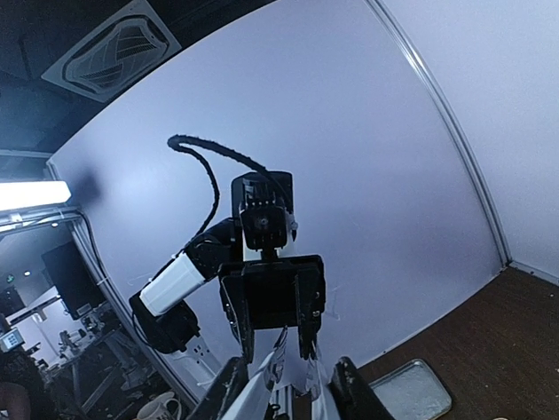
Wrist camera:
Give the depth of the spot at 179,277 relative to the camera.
41.4 cm
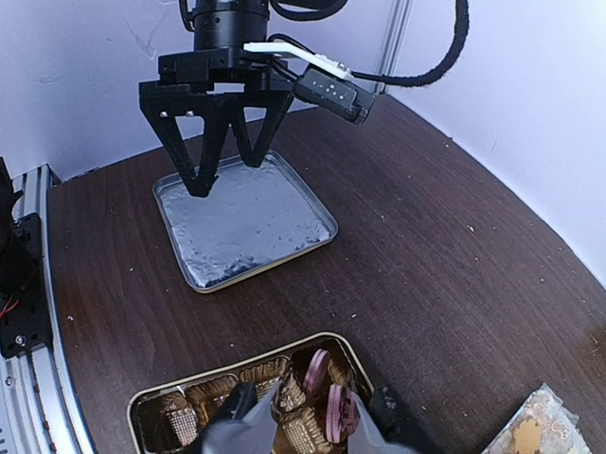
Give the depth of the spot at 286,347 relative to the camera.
23.5 cm
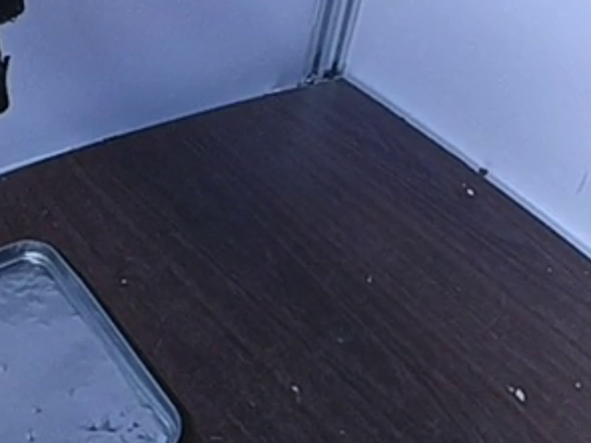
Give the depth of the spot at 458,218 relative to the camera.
53.1 cm
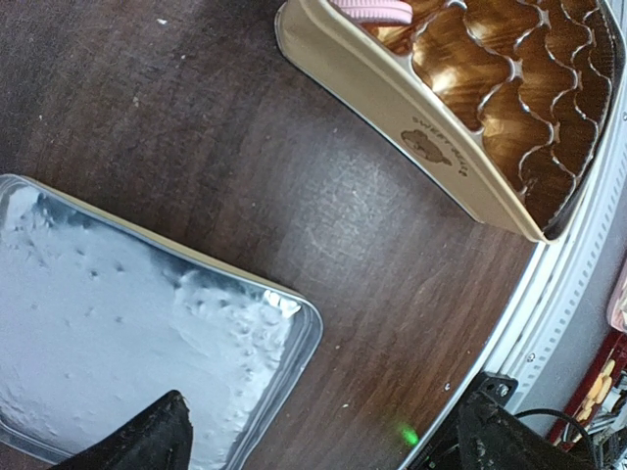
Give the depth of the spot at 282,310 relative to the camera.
16.7 cm
